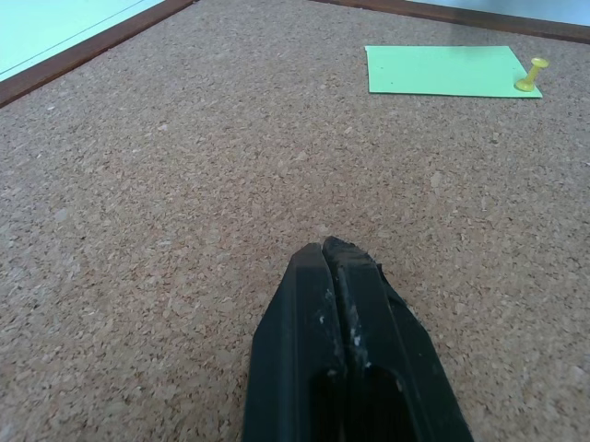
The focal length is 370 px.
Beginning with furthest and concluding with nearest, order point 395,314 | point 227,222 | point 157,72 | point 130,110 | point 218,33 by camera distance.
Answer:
point 218,33 → point 157,72 → point 130,110 → point 227,222 → point 395,314

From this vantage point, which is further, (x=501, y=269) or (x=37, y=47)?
(x=37, y=47)

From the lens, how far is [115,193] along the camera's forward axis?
127 millimetres

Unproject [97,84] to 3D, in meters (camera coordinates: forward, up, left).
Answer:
(0.179, 0.071, 0.099)

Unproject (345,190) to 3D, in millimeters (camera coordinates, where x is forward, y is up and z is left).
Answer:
(126, 12, -17)

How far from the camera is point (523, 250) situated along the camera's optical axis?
10.8 cm

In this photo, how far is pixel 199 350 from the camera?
0.298ft

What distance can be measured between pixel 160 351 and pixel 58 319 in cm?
3.2

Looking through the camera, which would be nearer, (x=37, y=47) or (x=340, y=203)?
(x=340, y=203)

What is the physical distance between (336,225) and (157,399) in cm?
6.9

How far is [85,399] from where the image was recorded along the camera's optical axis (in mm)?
84

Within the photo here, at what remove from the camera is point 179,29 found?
0.220 meters

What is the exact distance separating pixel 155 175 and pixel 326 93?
0.086 metres

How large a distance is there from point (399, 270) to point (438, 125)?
7.6 cm

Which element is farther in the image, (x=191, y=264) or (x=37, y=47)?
(x=37, y=47)

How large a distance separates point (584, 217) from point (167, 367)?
0.134 meters

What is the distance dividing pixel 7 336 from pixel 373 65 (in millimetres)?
184

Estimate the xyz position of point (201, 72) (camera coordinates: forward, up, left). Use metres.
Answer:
(0.183, 0.079, 0.048)

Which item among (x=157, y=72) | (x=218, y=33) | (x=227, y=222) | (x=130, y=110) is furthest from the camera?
(x=218, y=33)

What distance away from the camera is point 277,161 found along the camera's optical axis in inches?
5.37

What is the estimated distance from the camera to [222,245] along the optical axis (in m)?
0.112

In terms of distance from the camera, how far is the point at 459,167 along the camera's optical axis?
132mm

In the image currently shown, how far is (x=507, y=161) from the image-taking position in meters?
0.134
